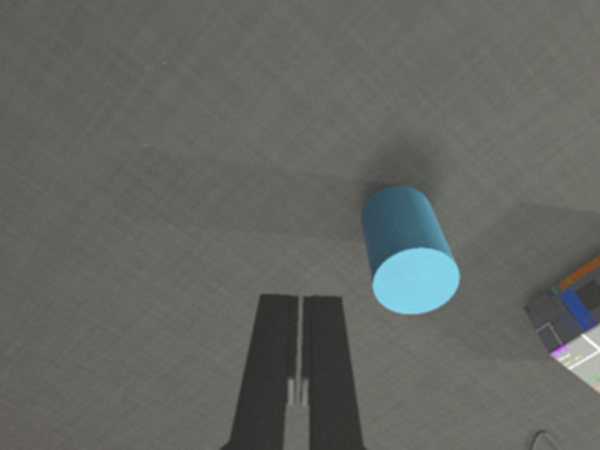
- Can you tell if the spot at (191,185) is more than 440 mm away from the camera?
- No
- What is the distance between the camera and the cylinder at (406,251), in millimetres?
- 240 mm
- How far is the spot at (289,31) from where the picture was taken, in millimetres?
- 245 mm
- Tell me: the spot at (223,90) or the spot at (150,208), which is nearer the camera?
- The spot at (223,90)
